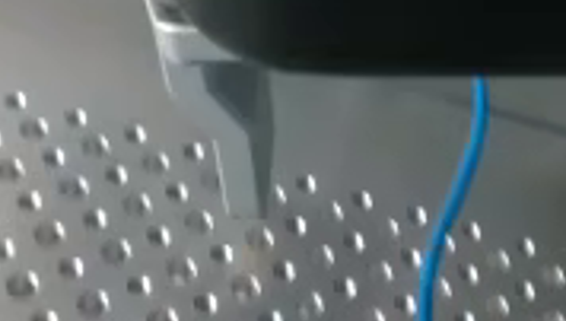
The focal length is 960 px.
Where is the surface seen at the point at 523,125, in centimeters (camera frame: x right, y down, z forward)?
(9.5, -1.4, 37.7)

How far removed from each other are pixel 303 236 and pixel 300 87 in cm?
7.2

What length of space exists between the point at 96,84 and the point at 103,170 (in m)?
0.041

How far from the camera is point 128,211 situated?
0.308 metres

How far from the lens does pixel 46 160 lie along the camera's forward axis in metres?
0.317

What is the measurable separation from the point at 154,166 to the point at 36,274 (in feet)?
0.192

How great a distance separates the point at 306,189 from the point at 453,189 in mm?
53

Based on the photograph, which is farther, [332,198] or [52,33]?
[52,33]

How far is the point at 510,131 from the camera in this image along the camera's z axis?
1.221 ft

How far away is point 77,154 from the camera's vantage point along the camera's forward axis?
12.53 inches

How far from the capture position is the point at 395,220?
1.070 ft

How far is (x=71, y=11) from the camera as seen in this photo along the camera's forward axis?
0.367m

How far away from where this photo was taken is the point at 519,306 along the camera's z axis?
1.021 ft

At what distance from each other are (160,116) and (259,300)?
0.082 m

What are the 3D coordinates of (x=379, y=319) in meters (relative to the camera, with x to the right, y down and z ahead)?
(0.030, 0.049, 0.298)

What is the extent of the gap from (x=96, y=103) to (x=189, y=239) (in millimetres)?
65

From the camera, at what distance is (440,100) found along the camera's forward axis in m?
0.377

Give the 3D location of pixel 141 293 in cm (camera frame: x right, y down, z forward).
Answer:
(-4.1, 3.9, 29.0)

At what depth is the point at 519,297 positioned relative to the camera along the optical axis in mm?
314
